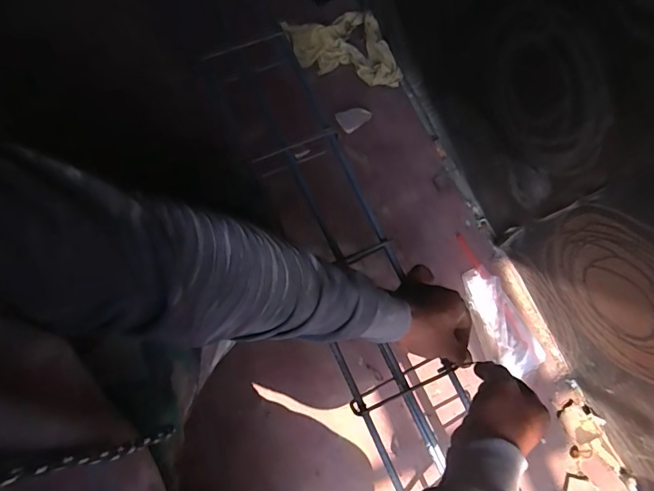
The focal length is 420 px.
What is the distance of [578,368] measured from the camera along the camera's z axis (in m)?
0.690

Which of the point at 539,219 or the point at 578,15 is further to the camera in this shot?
the point at 539,219

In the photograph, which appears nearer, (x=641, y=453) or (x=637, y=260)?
(x=637, y=260)

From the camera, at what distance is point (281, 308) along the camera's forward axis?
0.365 meters

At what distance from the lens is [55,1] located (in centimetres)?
103.8

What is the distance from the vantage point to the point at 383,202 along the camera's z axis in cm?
77.8

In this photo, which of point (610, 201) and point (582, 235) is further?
point (582, 235)

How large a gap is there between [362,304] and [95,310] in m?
0.236

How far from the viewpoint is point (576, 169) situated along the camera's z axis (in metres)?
0.501

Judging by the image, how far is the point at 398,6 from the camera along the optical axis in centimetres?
78.7

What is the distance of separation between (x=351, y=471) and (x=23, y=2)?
127.5 cm

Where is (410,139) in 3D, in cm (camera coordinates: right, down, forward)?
(16.1, -20.5, 80.4)

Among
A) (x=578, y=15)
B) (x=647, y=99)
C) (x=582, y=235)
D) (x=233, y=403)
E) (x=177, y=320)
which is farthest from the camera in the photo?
(x=233, y=403)

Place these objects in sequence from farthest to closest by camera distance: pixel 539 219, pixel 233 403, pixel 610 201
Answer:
pixel 233 403 → pixel 539 219 → pixel 610 201

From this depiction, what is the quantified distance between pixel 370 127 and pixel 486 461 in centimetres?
61.9

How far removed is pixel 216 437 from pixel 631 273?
64.1 centimetres

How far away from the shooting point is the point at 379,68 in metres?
0.819

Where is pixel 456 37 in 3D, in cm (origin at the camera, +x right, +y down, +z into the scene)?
(20.6, -33.0, 66.2)

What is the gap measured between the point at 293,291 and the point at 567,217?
405 millimetres

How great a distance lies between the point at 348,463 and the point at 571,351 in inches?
16.17

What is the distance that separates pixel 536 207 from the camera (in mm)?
607

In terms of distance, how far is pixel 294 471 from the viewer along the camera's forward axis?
0.687m

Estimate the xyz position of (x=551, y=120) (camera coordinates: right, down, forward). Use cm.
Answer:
(27.6, -15.3, 51.2)
